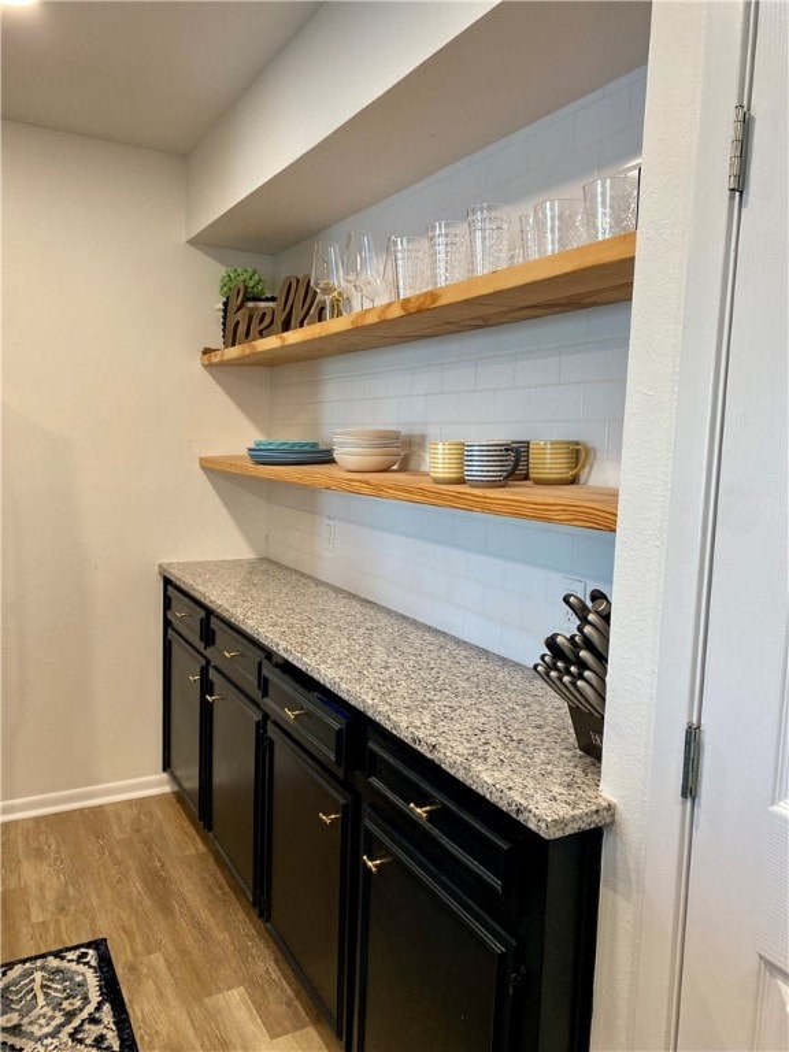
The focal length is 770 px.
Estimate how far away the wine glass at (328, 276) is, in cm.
243.0
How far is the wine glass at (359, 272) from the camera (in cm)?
221.3
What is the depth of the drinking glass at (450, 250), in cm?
184.5
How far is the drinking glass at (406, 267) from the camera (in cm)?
198.6
